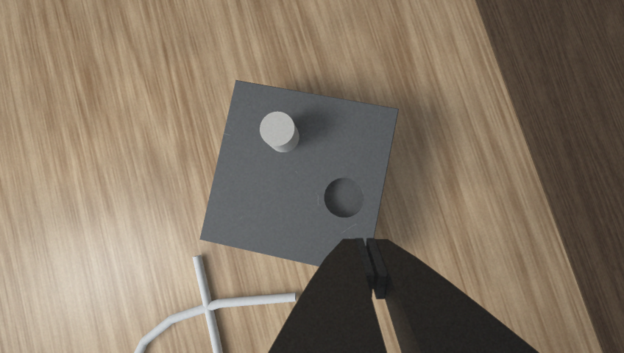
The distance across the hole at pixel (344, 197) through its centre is 2.0 centimetres.
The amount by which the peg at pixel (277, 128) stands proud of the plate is 1.9 centimetres.
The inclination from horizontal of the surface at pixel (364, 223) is 0 deg.
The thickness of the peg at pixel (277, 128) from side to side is 1.6 centimetres.
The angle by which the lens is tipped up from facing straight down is 6 deg.
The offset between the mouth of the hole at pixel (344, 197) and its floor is 0.6 centimetres.
